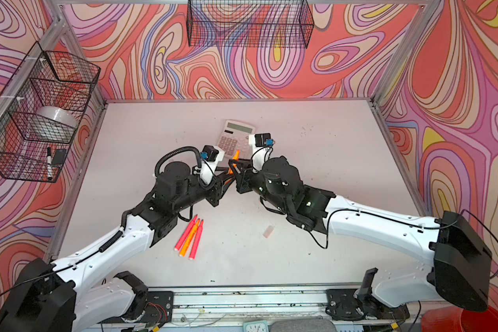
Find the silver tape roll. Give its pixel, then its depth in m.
(51, 124), 0.710 m
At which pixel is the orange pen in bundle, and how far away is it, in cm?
(193, 229), 86.9 cm
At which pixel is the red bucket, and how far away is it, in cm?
(490, 325), 62.2 cm
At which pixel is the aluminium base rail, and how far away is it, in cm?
(214, 318), 73.5 cm
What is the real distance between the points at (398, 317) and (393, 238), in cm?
41.5
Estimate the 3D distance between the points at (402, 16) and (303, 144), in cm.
56.3
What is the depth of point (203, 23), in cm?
102.0
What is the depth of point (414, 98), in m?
1.04
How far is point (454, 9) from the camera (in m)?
0.86
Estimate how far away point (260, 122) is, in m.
1.16
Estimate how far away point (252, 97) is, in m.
1.27
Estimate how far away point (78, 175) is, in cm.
104.8
